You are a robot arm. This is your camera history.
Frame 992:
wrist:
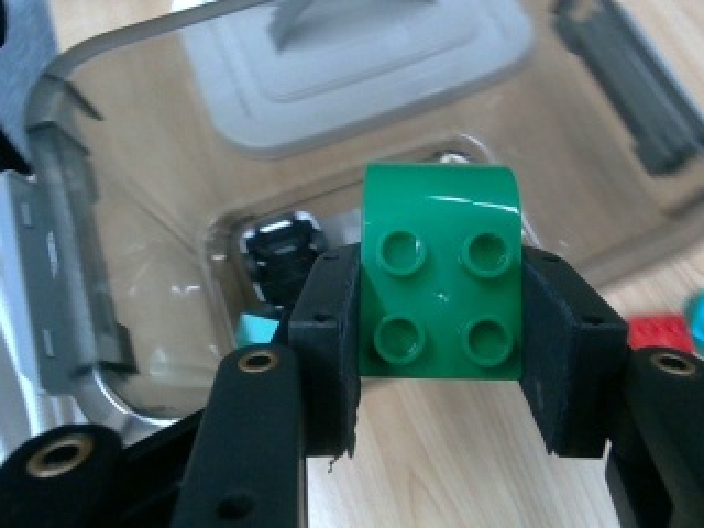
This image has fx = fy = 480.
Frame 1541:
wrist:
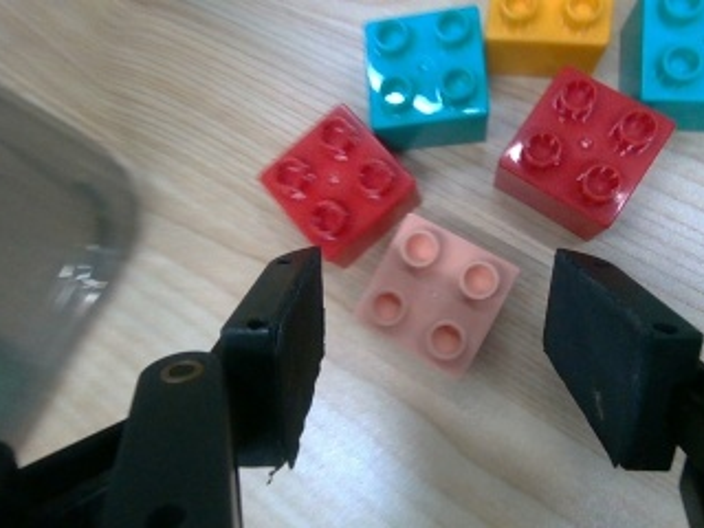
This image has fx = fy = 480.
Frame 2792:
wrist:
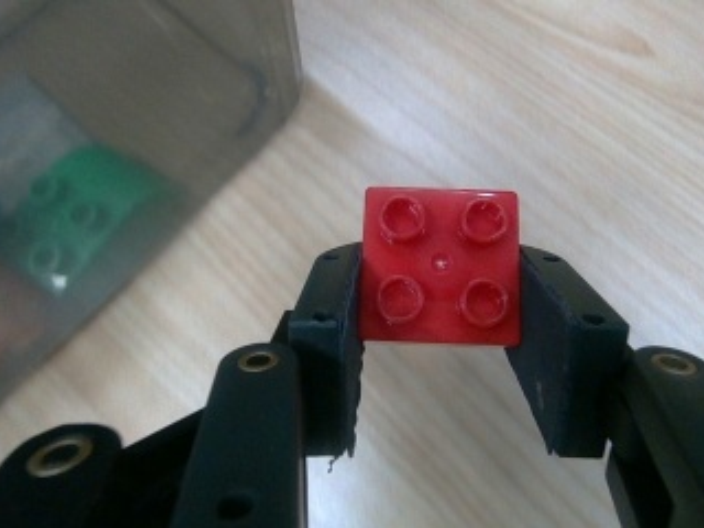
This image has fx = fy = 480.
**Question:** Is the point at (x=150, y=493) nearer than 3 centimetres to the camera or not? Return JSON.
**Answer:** {"estimate": false}

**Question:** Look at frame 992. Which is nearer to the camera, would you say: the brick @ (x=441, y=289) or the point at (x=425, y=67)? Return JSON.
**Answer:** {"estimate": "brick @ (x=441, y=289)"}

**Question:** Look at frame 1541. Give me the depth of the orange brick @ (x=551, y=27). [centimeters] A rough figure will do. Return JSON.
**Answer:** {"estimate_cm": 12}

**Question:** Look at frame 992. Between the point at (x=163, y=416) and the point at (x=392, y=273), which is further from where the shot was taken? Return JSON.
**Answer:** {"estimate": "point at (x=163, y=416)"}

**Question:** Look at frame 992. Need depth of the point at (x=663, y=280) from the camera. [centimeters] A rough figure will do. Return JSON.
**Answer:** {"estimate_cm": 28}

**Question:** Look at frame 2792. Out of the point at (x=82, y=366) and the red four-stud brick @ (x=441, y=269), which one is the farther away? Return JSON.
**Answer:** {"estimate": "point at (x=82, y=366)"}

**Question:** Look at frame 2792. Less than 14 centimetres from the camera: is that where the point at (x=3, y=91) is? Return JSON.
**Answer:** {"estimate": false}

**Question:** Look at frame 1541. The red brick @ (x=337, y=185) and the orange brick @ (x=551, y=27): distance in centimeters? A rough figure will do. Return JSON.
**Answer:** {"estimate_cm": 7}

